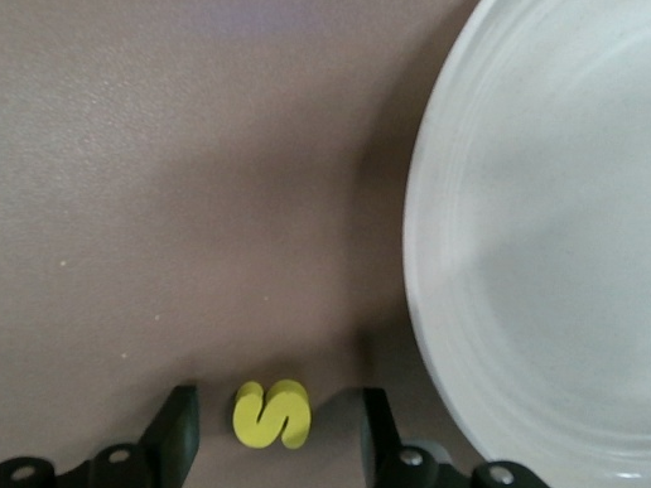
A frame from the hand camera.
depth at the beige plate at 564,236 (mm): 153
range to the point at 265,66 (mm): 141
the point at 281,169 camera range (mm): 147
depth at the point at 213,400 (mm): 158
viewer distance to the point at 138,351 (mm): 153
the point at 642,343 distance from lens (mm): 162
